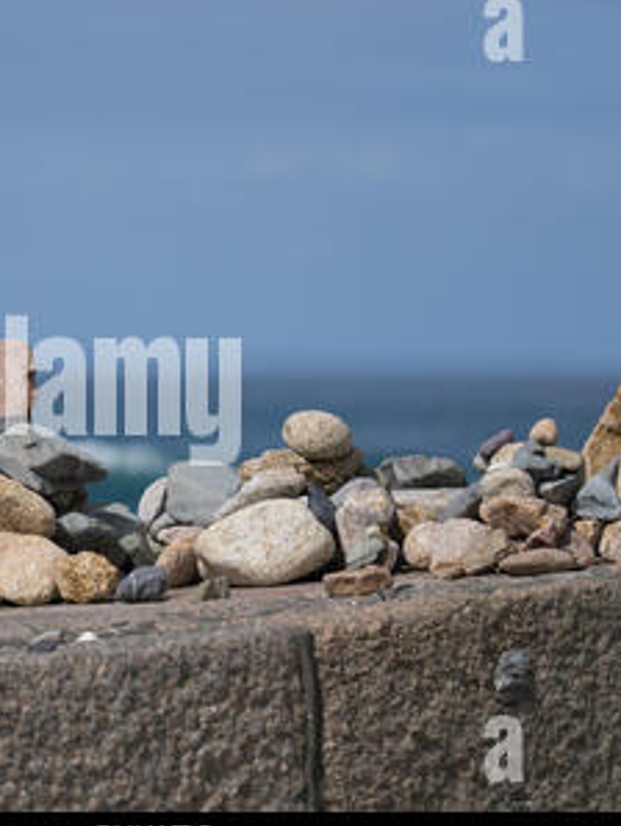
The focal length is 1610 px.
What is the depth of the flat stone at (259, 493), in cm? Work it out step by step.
Endpoints: (214, 515), (306, 488)
Real size ≈ 39.1 cm
Apparent size = √((306 − 214)² + (515 − 488)²) = 96 px
Distance from the camera = focal length × real size / apparent size = 1610 × 39.1 / 96 = 655.7 cm
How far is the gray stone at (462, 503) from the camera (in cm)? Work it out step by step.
Endpoints: (438, 516), (481, 496)
Real size ≈ 19.6 cm
Apparent size = √((481 − 438)² + (516 − 496)²) = 47 px
Distance from the camera = focal length × real size / apparent size = 1610 × 19.6 / 47 = 671.4 cm
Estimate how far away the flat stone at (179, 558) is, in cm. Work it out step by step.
Endpoints: (180, 530), (179, 587)
Real size ≈ 22.8 cm
Apparent size = √((180 − 179)² + (587 − 530)²) = 57 px
Distance from the camera = focal length × real size / apparent size = 1610 × 22.8 / 57 = 644.0 cm
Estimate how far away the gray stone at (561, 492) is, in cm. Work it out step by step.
Endpoints: (538, 490), (579, 490)
Real size ≈ 17.5 cm
Apparent size = 579 − 538 = 41 px
Distance from the camera = focal length × real size / apparent size = 1610 × 17.5 / 41 = 687.2 cm
